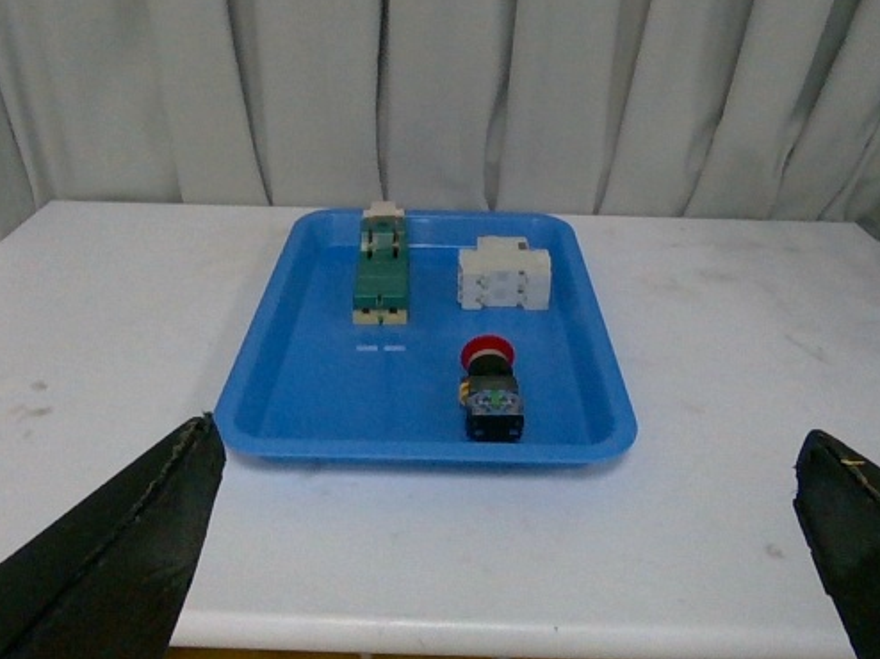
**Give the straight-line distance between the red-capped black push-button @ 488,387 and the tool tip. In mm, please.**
361 mm

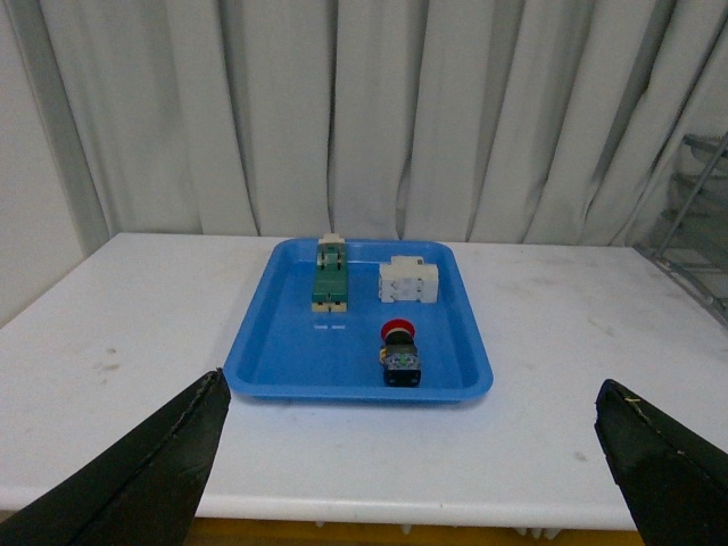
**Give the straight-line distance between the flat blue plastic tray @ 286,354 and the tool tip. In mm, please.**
429 mm

